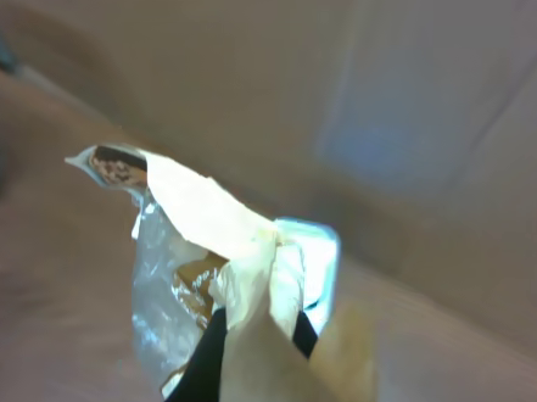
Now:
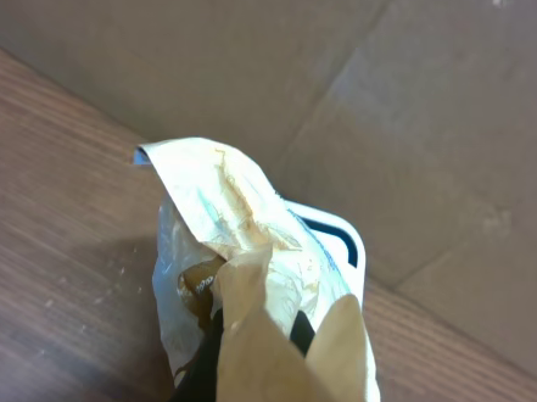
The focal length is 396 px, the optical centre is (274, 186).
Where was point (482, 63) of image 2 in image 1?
[380, 146]
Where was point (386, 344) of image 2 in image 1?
[377, 309]
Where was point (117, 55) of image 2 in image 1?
[215, 152]
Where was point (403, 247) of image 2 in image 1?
[388, 249]
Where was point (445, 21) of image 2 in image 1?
[355, 129]
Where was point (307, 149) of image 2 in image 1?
[316, 193]
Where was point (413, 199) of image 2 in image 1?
[380, 218]
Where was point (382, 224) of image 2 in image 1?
[370, 235]
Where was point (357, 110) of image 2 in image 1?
[333, 172]
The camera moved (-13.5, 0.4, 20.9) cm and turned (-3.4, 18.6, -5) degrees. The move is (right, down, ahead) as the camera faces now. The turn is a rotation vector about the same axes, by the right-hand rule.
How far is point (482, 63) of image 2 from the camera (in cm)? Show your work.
In image 1: (380, 146)
Lens distortion: small
Corrected for the turn = (380, 146) rotated by (3.4, -18.6, 5) degrees = (253, 127)
Parallax in x = 253 - 482 = -229 px
Pixels from centre = 253 - 274 = -21 px
Depth = (focal length * move right - pixels from centre * move ahead) / parallax = (396 * (-13.5) - (-21) * 20.9) / (-229) = (-5346 - (-438.9)) / (-229) = -4907.1 / (-229) = 21.4 cm
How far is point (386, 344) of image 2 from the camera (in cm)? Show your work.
In image 1: (377, 309)
Lens distortion: small
Corrected for the turn = (377, 309) rotated by (3.4, -18.6, 5) degrees = (236, 283)
Parallax in x = 236 - 386 = -150 px
Pixels from centre = 236 - 274 = -38 px
Depth = (focal length * move right - pixels from centre * move ahead) / parallax = (396 * (-13.5) - (-38) * 20.9) / (-150) = (-5346 - (-794.2)) / (-150) = -4551.8 / (-150) = 30.3 cm
